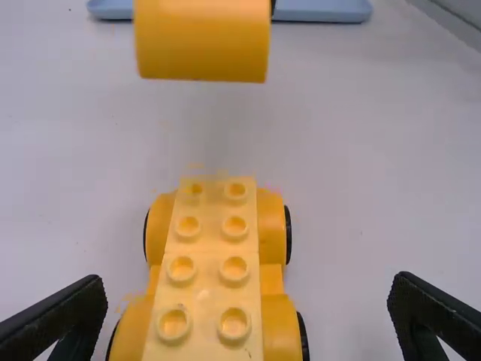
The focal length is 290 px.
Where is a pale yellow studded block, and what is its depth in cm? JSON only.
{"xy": [206, 319], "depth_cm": 8.3}
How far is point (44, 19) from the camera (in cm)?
38.7
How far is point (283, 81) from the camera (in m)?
0.270
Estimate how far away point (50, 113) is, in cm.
22.8
